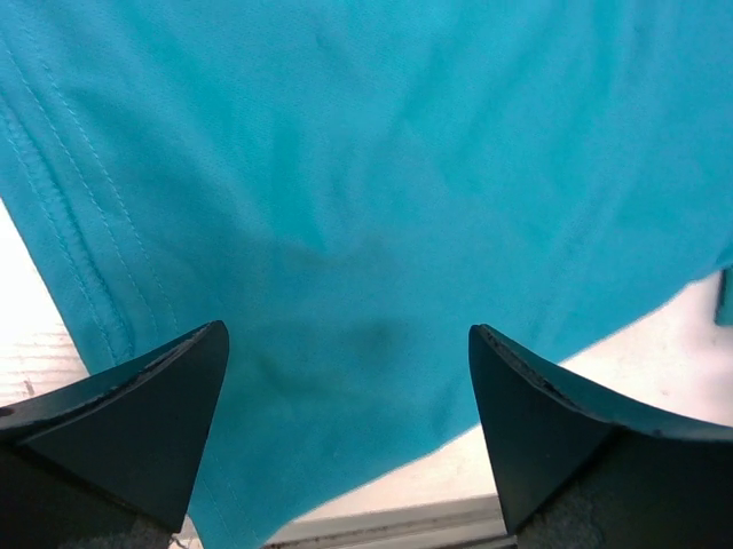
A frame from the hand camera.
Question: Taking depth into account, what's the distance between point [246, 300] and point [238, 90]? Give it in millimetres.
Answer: 80 millimetres

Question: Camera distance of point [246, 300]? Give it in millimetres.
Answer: 179 millimetres

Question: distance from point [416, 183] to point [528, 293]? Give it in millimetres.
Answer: 86 millimetres

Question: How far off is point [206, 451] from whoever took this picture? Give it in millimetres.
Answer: 181 millimetres

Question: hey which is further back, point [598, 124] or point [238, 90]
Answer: point [598, 124]

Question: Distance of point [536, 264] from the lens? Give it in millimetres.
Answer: 231 millimetres

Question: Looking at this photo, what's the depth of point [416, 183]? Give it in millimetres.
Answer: 199 millimetres

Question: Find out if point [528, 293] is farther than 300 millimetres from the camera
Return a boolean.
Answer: false

